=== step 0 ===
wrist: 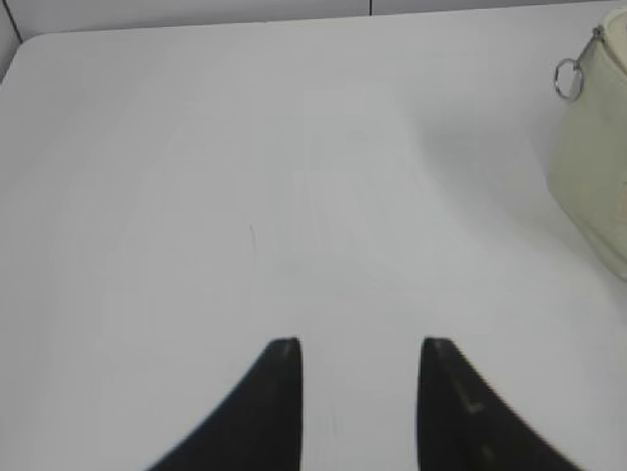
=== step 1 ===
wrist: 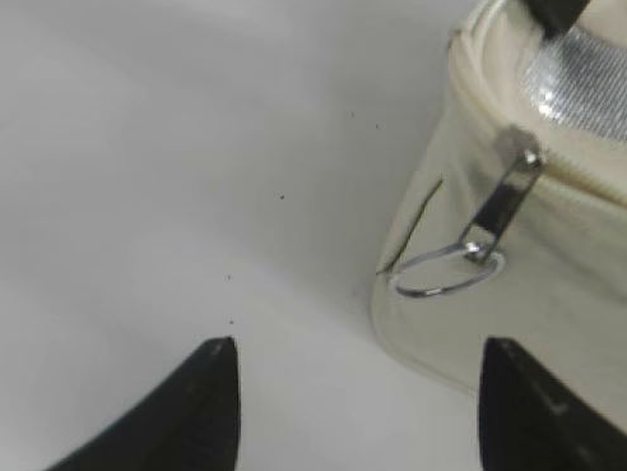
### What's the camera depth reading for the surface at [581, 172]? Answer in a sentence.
The camera sees the surface at [581, 172] at a depth of 14.2 centimeters.

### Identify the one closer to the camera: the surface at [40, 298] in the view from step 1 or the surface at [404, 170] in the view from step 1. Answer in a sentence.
Between the surface at [40, 298] in the view from step 1 and the surface at [404, 170] in the view from step 1, the one that comes first in depth is the surface at [40, 298] in the view from step 1.

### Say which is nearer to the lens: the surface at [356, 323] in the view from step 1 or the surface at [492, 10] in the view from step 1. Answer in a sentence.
Comparing the surface at [356, 323] in the view from step 1 and the surface at [492, 10] in the view from step 1, the smaller distance from the camera belongs to the surface at [492, 10] in the view from step 1.

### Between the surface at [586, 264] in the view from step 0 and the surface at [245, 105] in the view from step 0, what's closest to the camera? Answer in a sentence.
Between the surface at [586, 264] in the view from step 0 and the surface at [245, 105] in the view from step 0, the one that comes first in depth is the surface at [586, 264] in the view from step 0.

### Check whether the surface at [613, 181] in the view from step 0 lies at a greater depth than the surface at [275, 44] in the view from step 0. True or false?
false

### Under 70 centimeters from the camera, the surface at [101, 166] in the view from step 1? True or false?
true

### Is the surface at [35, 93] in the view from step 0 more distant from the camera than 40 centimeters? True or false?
true

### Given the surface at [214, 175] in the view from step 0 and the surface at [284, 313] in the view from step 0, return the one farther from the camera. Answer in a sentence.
Checking the surface at [214, 175] in the view from step 0 against the surface at [284, 313] in the view from step 0, the farther from the camera turns out to be the surface at [214, 175] in the view from step 0.

